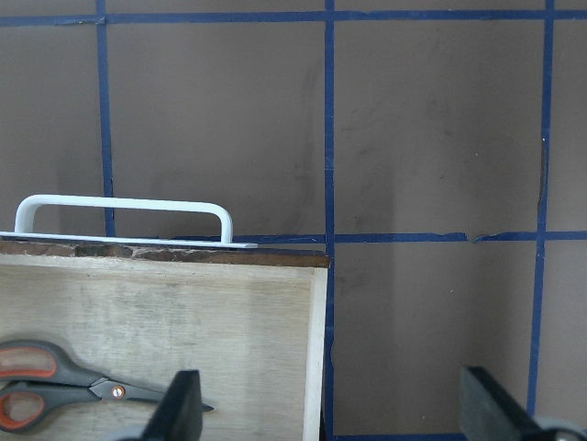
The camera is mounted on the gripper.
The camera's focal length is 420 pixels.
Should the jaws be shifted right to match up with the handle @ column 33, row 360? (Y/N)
N
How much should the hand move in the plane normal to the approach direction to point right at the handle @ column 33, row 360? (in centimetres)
left by 22.6 cm, down by 7.2 cm
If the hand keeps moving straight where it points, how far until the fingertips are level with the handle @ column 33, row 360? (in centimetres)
approx. 17.9 cm
